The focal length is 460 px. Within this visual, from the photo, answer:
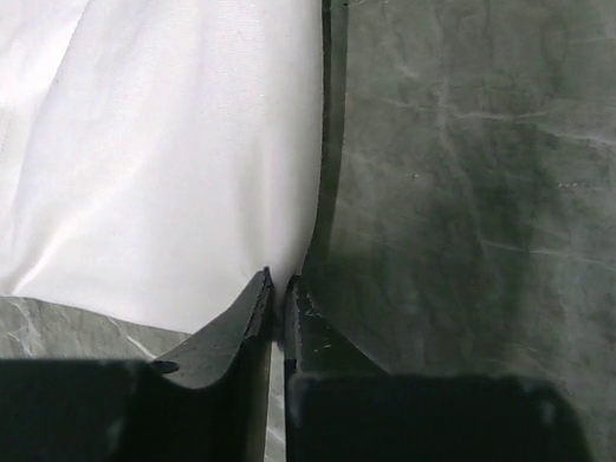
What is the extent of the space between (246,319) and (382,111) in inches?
2.80

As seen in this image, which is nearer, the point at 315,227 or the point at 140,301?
the point at 315,227

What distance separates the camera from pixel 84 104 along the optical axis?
181 mm

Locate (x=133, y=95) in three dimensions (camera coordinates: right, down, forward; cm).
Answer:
(-6.4, -5.0, 16.8)

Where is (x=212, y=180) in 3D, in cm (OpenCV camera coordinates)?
(-3.2, -1.7, 15.6)

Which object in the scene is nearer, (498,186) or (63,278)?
(498,186)

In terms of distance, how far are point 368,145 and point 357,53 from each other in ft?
0.09

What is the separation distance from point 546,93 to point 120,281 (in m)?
0.16

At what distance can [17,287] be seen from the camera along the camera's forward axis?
0.22m

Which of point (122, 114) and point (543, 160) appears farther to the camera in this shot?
point (122, 114)

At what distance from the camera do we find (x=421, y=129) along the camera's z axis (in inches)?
5.02

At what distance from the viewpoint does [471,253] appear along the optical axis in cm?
12.4

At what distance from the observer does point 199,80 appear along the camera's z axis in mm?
152

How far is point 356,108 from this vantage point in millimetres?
137

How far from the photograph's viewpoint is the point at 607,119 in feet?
0.35

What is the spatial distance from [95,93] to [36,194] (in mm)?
57

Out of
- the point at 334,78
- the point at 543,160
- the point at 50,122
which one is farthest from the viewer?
the point at 50,122

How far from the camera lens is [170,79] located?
158 millimetres

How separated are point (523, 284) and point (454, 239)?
2.0 cm

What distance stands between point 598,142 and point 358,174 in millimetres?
61

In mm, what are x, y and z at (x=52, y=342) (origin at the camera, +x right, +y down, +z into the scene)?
(-134, 58, 239)

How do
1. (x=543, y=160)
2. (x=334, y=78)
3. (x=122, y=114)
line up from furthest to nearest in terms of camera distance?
(x=122, y=114)
(x=334, y=78)
(x=543, y=160)

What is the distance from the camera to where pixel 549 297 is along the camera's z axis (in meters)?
0.12
